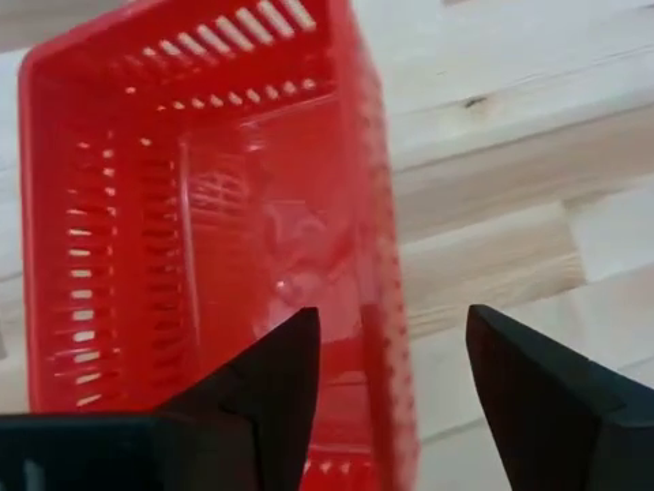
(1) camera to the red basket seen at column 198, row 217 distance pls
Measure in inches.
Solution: 7.6 inches
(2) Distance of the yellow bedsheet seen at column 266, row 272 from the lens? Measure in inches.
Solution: Yellow bedsheet not visible
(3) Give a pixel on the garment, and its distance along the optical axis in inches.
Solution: Garment not found
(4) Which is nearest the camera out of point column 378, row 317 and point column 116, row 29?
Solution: Point column 378, row 317
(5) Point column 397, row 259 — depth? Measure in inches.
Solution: 8.1 inches
